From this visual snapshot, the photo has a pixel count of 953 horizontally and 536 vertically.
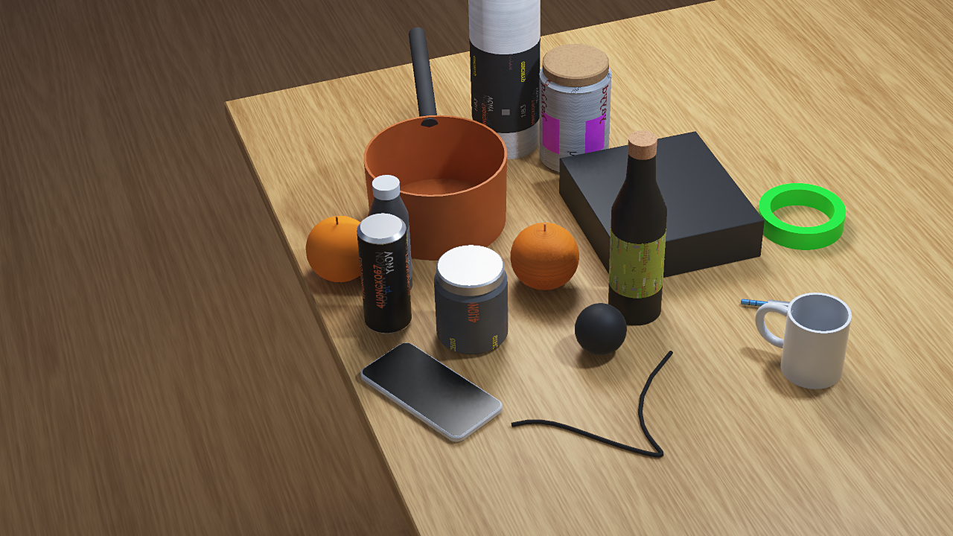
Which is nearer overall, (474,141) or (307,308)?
(474,141)

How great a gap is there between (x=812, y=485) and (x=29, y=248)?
224.3 centimetres

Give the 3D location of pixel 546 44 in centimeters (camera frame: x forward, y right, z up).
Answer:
(228.3, 10.0, 31.7)

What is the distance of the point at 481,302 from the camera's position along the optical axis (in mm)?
1715

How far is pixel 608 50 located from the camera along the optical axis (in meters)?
2.266

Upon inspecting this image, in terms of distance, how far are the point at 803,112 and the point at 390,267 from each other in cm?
68.9

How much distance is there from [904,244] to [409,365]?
0.614m

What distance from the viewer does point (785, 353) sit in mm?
1711

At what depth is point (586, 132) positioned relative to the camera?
1985 millimetres

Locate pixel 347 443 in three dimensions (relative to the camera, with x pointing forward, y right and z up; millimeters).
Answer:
(2937, -236, -320)

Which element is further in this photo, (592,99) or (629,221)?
(592,99)

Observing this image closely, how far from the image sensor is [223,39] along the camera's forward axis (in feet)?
13.417

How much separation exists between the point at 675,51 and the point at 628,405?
2.391 feet

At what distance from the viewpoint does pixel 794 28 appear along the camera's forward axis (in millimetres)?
2301

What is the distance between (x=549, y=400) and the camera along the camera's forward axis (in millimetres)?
1706

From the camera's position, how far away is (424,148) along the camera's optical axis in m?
1.994

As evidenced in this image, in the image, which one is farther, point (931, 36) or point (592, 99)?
point (931, 36)
